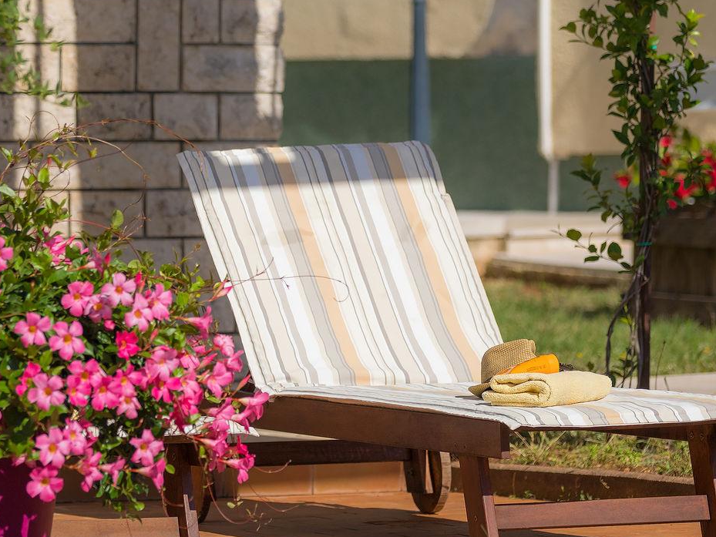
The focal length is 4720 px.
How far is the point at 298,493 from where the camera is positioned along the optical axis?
589 inches

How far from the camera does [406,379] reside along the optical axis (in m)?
13.4

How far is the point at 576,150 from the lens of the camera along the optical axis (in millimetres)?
32504

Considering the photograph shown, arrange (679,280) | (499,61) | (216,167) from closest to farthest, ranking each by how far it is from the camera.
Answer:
(216,167) < (679,280) < (499,61)

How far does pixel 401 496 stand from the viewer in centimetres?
1510

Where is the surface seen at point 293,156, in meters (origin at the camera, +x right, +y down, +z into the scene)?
(-0.19, -0.34, 14.11)

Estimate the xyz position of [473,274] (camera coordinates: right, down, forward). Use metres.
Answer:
(0.35, 0.02, 14.16)

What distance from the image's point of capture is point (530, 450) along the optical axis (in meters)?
15.3

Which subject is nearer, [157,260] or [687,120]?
[157,260]

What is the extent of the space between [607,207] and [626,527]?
1.92m

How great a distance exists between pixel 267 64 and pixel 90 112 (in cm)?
67

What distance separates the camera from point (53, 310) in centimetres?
1044

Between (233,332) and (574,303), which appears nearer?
(233,332)

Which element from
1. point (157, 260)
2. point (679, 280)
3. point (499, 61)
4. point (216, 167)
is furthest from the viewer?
point (499, 61)

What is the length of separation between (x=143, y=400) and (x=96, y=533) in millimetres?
1075

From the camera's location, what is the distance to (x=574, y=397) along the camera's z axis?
11.9 metres

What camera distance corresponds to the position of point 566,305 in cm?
2577

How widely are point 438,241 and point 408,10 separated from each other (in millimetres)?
23053

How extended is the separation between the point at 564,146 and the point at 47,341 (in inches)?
879

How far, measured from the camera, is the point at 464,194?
124ft

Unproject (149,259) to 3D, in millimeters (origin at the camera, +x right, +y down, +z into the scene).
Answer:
(-487, -21, 10985)

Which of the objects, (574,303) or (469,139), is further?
(469,139)

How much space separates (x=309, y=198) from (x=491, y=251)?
16100 mm
